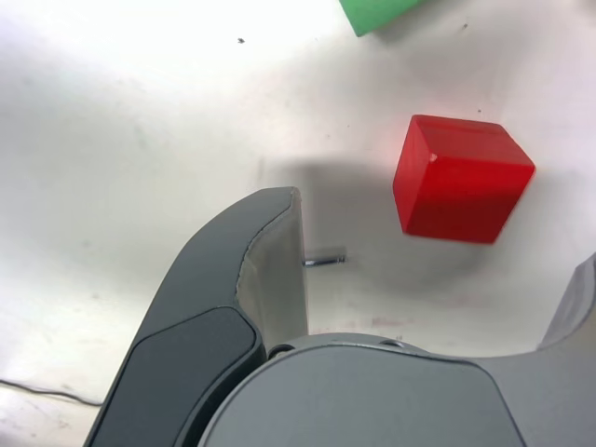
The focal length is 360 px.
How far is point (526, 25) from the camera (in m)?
0.137
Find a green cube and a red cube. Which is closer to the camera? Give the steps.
Green cube: pixel (367, 14), depth ~ 10.4 cm
Red cube: pixel (464, 174), depth ~ 12.8 cm
Comparison: 10.4 < 12.8
Closer to the camera: green cube
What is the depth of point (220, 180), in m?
0.193
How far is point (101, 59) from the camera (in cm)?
15.8
